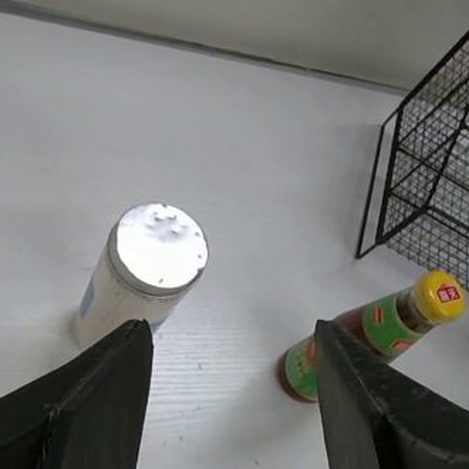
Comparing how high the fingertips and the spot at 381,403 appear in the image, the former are higher.
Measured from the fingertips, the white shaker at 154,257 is 16.8cm away.
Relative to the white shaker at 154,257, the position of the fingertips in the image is lower.
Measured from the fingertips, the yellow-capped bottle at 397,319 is 24.0cm away.
